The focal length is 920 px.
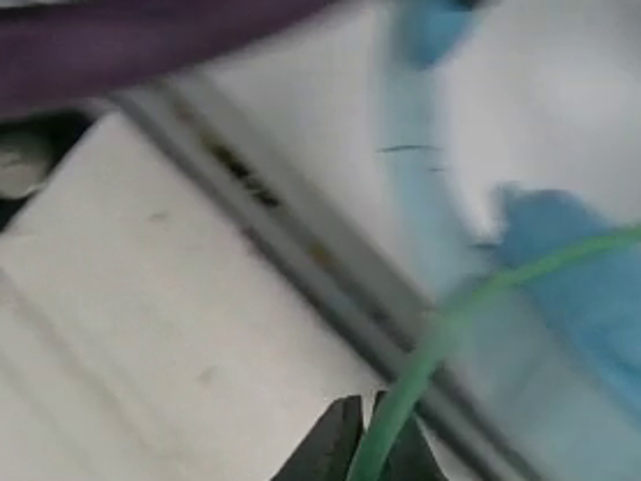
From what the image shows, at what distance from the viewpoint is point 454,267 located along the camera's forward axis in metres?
0.193

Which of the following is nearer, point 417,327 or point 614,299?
point 614,299

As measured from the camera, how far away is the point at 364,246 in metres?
0.368

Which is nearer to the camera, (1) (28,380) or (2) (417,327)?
(2) (417,327)

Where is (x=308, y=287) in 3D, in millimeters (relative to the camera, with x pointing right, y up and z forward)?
(-4, -20, 373)

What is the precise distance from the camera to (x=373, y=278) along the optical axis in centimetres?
36.6

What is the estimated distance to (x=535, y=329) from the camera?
0.589 ft

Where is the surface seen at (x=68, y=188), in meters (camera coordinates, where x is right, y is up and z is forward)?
(-0.107, 0.022, 0.404)

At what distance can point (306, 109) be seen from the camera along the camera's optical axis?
0.379 metres

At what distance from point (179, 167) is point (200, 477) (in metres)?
0.129

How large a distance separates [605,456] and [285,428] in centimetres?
20.4

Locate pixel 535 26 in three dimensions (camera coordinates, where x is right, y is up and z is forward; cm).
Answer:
(8.4, 8.3, 35.4)

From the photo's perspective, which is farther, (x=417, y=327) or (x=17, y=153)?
(x=17, y=153)

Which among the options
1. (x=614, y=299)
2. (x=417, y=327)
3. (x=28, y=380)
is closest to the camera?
(x=614, y=299)

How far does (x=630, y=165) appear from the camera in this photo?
34.0 centimetres

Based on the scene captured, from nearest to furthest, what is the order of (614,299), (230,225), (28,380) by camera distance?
(614,299), (230,225), (28,380)

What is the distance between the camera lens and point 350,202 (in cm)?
37.1

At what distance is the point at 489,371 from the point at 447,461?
17.6cm

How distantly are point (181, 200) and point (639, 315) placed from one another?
0.806 ft

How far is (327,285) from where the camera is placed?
37.1 centimetres

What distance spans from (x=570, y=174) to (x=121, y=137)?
0.616 feet

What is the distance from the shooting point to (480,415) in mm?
349

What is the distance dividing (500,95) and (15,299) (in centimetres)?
22.8
